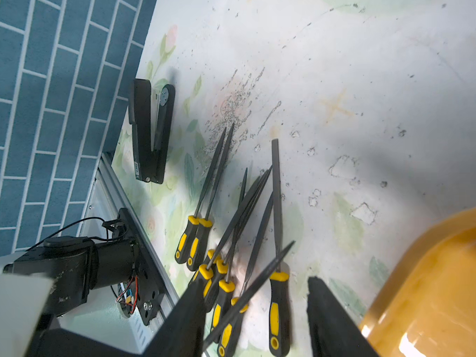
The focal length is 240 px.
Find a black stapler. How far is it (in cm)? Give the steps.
Pixel: (150, 130)
Edges: (132, 129), (169, 134)
Apparent size = √((169 − 132)² + (134 − 129)²) = 37 px
Actual size ≈ 5.4 cm
Depth = focal length × actual size ÷ apparent size = 240 × 5.4 ÷ 37 = 35.0 cm
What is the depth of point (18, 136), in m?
0.487
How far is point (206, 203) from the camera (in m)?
0.301
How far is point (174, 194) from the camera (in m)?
0.353
